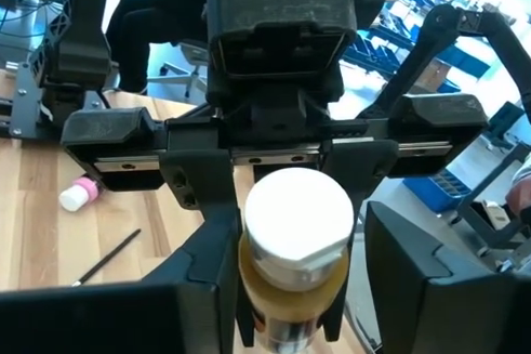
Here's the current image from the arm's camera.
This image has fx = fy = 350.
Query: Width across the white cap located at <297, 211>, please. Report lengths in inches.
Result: 1.0 inches.
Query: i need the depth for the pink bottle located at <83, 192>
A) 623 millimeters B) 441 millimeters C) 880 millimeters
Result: B) 441 millimeters
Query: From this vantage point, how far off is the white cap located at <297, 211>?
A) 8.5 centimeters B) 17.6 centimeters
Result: A) 8.5 centimeters
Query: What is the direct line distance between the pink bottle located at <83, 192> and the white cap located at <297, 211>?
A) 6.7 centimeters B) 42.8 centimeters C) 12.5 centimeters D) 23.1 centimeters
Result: B) 42.8 centimeters
